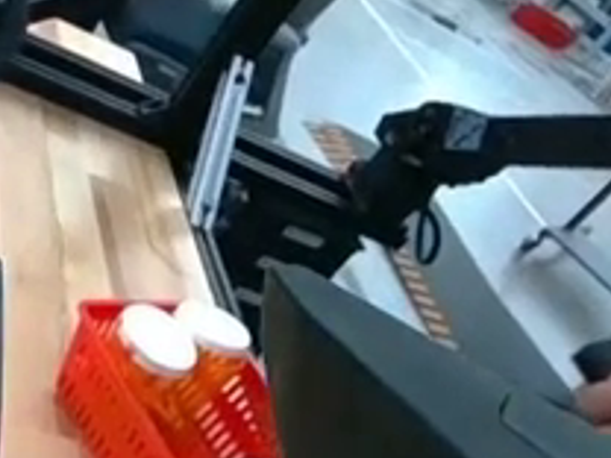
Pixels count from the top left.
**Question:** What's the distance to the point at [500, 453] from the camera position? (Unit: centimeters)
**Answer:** 7.1

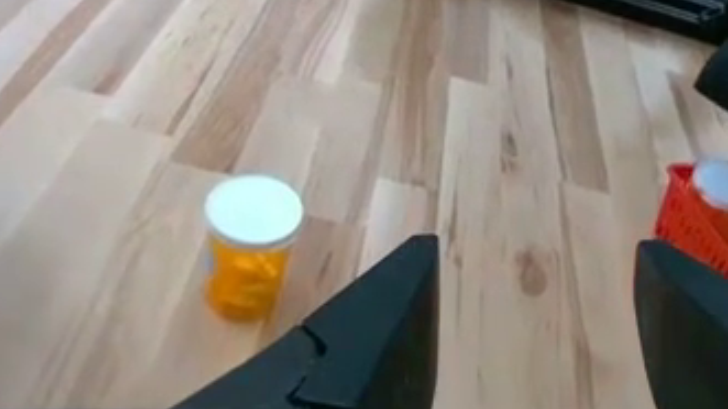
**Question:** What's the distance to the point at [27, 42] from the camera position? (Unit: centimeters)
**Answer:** 51.0

